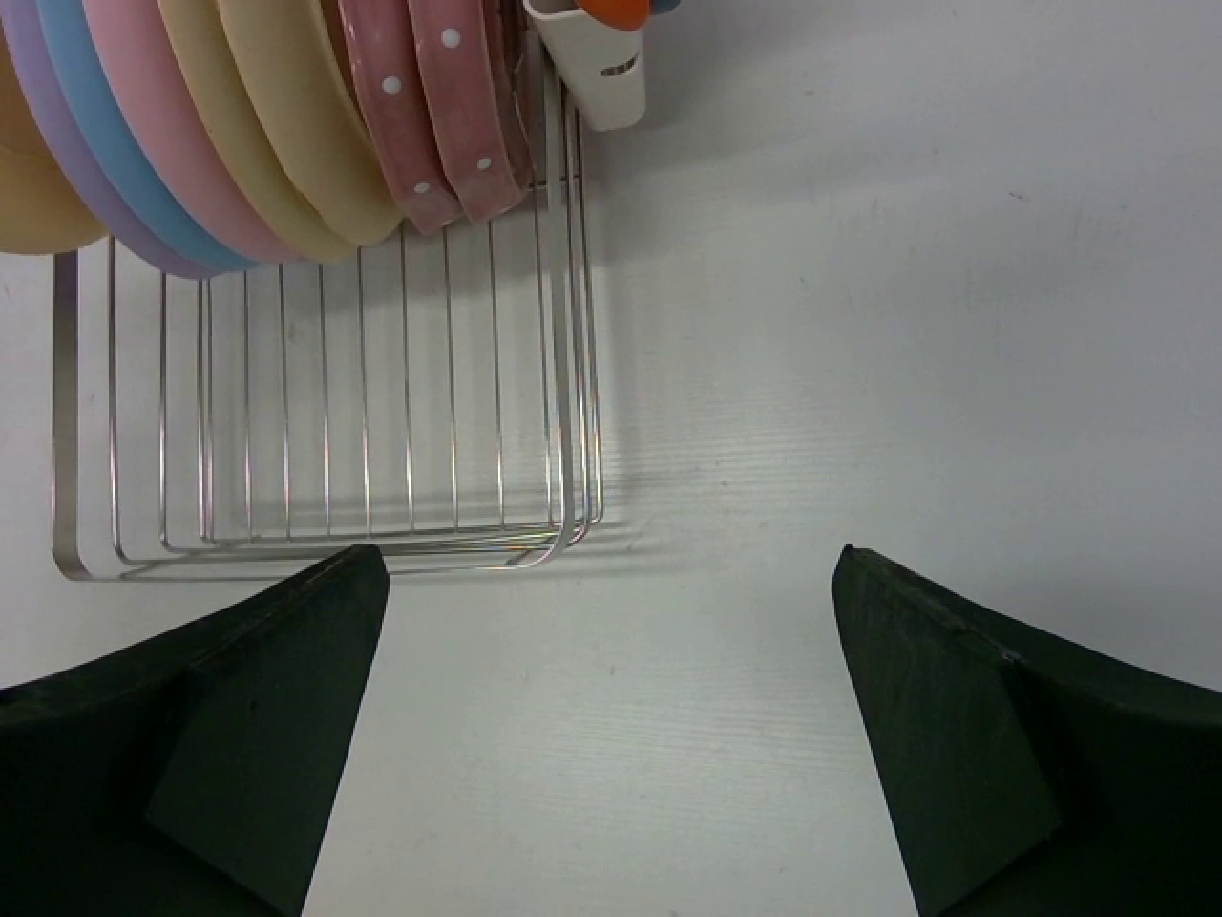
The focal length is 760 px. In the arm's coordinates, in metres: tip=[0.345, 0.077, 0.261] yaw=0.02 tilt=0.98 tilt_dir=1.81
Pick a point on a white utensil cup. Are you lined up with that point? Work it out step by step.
White utensil cup: at (598, 69)
Going straight down, the gripper lands at: (768, 535)
Error right in the image: about -0.055 m
Error up in the image: about 0.205 m
Image right, in the arm's axes = (cos(yaw), sin(yaw)) = (cos(0.02), sin(0.02)) = (1.000, 0.020)
Image up, in the arm's axes = (-sin(yaw), cos(yaw)) = (-0.020, 1.000)
Move = error right * image right + error up * image up = -0.055 * (1.000, 0.020) + 0.205 * (-0.020, 1.000) = (-0.059, 0.204) m
Target = tip + move = (0.345, 0.077) + (-0.059, 0.204) = (0.286, 0.281) m
Distance to move = sqrt((-0.059)^2 + 0.204^2) = 0.212 m
Lined up (within 0.02 m)? 0.212 >= 0.02, so no
